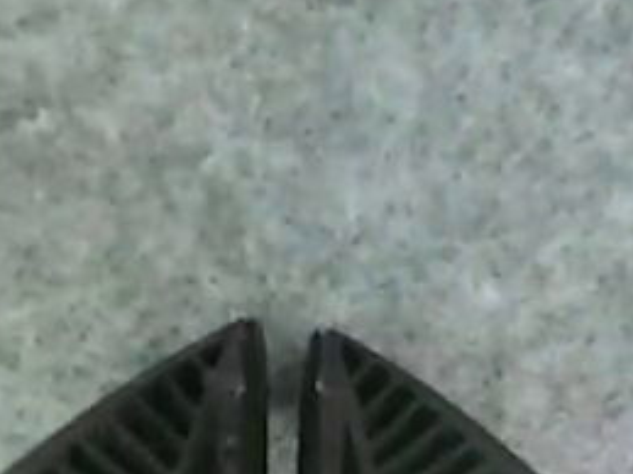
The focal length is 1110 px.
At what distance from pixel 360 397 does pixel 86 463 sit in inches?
1.11

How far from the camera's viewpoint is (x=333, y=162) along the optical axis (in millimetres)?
121

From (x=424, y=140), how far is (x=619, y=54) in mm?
24

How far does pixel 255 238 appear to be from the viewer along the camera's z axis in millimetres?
122

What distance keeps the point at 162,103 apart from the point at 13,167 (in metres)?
0.017

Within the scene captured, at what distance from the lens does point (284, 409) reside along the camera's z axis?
126mm

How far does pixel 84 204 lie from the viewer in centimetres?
11.9

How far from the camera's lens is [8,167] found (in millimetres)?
118

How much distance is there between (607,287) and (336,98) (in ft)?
0.124

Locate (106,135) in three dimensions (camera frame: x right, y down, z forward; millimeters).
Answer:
(-23, -11, 119)

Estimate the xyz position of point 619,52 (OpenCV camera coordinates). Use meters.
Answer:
(0.034, -0.021, 0.123)

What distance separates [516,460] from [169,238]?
4.4cm

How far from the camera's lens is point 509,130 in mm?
123

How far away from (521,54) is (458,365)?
0.117ft

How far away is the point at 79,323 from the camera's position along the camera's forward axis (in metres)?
0.121

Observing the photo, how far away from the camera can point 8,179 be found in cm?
11.8

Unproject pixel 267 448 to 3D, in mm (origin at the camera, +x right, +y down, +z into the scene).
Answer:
(-5, 23, 124)

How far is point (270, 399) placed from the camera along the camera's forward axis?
0.407 feet
